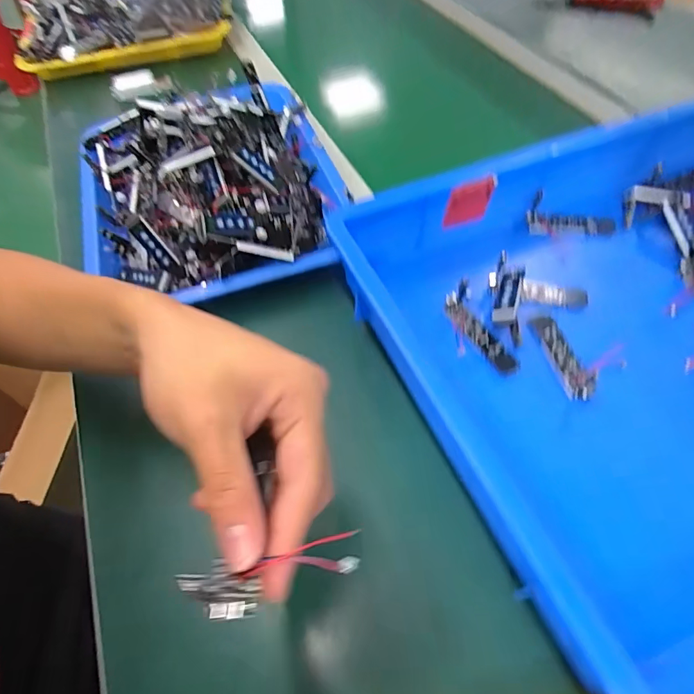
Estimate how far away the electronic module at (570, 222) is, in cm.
42.6
